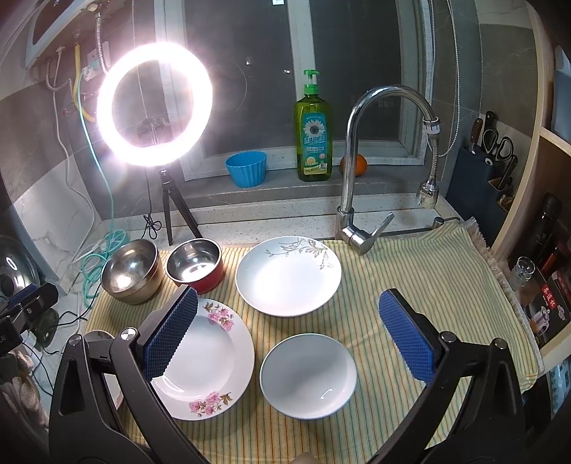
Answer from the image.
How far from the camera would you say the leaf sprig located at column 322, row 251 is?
~40.7 cm

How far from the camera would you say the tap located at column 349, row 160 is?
~34.9 cm

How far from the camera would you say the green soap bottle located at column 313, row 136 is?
~47.4 cm

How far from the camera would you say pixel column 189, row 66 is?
~28.5 cm

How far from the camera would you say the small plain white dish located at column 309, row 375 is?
~23.0 cm

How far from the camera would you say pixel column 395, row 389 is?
~21.1 cm

